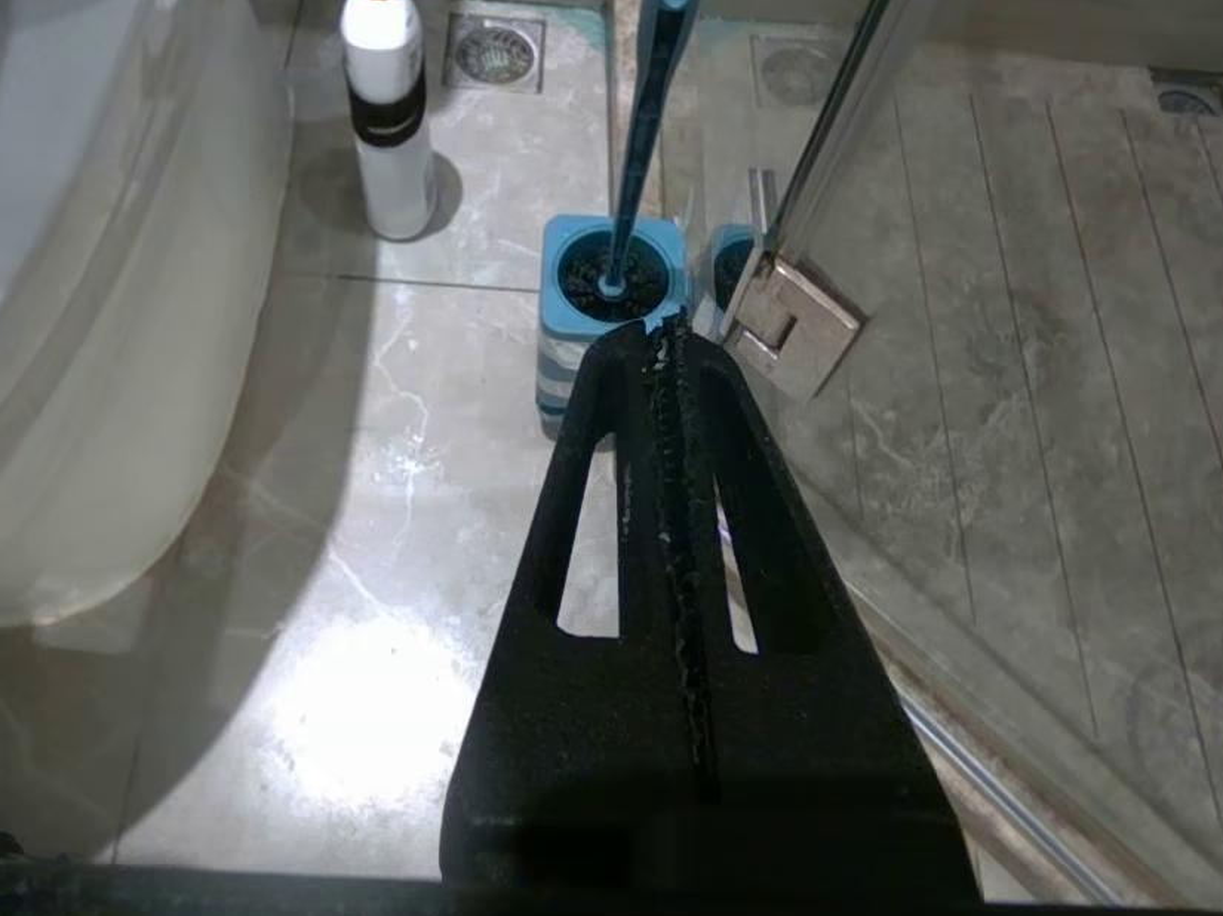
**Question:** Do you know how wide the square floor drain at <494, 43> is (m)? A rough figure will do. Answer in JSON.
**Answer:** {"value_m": 0.09}

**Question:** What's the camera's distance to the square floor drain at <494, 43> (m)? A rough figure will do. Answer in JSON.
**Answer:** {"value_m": 0.95}

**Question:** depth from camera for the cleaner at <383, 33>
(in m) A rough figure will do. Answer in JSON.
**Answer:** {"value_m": 0.65}

